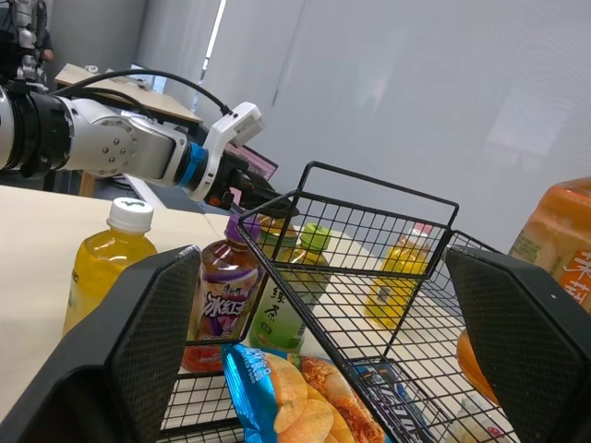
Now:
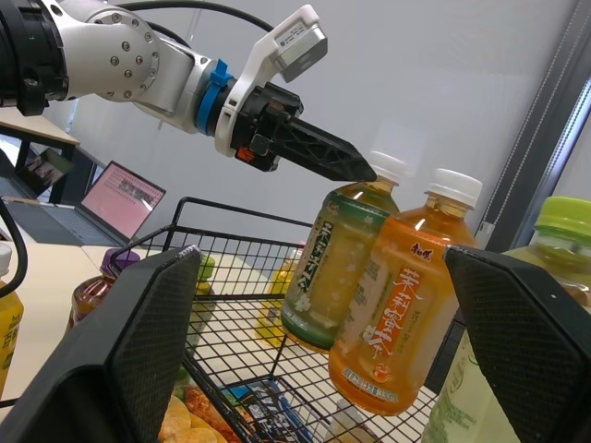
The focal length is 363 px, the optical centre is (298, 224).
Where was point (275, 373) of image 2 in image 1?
[388, 357]
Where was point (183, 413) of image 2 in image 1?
[300, 382]
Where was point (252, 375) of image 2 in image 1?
[361, 353]
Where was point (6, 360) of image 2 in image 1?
hidden
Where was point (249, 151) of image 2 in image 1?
moved
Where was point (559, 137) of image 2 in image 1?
out of view
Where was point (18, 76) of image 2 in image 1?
moved
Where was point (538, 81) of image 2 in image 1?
out of view
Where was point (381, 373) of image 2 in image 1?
hidden
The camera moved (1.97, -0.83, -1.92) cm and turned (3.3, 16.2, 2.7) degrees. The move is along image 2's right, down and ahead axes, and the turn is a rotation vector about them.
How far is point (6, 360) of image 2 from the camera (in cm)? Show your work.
In image 1: hidden, so can't triangulate
Depth: about 25.9 cm
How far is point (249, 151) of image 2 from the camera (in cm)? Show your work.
In image 1: it moved, so can't triangulate
Depth: about 26.7 cm
